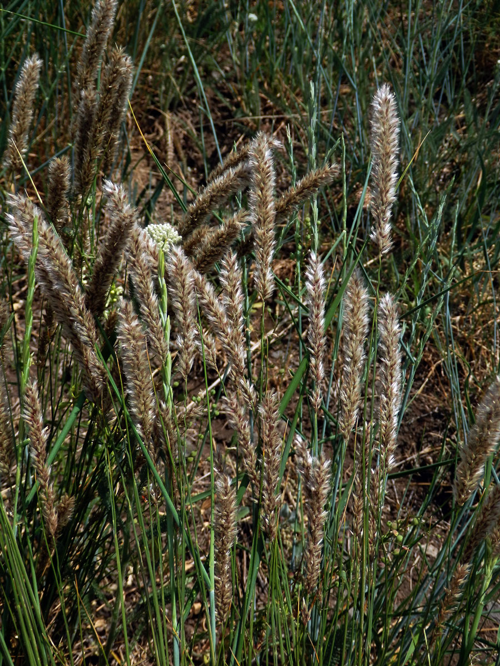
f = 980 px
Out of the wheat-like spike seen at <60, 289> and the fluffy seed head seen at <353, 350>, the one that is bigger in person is the wheat-like spike.
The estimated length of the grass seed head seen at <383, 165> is 103 mm.
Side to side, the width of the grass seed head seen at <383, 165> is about 15 mm.
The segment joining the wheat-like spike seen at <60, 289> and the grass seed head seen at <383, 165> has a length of 208 mm.
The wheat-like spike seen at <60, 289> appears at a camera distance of 542 mm.
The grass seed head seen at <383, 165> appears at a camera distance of 591 mm.
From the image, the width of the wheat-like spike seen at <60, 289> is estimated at 19 mm.
